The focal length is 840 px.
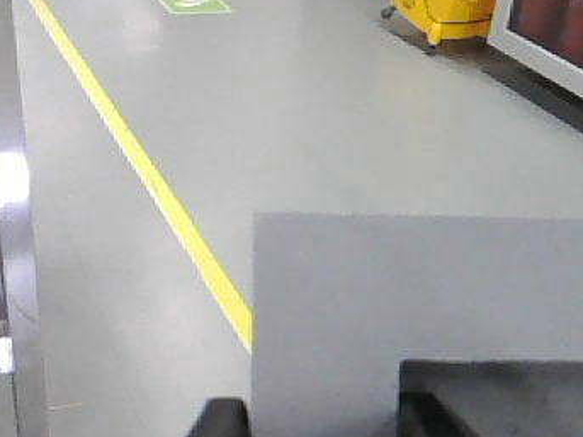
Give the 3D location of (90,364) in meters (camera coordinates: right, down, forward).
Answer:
(-0.383, 0.280, 1.618)

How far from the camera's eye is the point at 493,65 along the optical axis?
11.080 feet

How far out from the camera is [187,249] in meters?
2.00

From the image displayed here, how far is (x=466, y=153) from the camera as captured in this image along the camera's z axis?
8.577 feet

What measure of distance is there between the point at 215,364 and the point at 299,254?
1576 millimetres

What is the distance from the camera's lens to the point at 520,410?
133mm

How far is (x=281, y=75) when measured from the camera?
3.03 m

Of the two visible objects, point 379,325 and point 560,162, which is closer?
point 379,325

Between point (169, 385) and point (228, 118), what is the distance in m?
1.24

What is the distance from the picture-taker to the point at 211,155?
2423 mm

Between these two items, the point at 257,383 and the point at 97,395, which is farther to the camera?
the point at 97,395

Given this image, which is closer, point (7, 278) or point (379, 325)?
point (379, 325)

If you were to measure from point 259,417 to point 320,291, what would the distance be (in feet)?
0.06

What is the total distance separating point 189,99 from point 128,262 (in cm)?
97.0

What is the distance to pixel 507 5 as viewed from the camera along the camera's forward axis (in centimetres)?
308.7

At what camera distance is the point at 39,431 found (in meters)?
1.16

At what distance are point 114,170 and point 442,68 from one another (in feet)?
5.00

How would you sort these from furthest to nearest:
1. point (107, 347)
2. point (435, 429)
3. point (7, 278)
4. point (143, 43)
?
point (143, 43) > point (107, 347) > point (7, 278) > point (435, 429)

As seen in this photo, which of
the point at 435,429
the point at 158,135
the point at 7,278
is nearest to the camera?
the point at 435,429

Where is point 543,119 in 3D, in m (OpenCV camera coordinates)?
(0.879, -0.345, 2.922)

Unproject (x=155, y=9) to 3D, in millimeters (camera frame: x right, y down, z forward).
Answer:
(-554, -855, 3492)

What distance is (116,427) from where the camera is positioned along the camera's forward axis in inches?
58.29

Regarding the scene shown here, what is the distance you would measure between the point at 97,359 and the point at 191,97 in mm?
1316
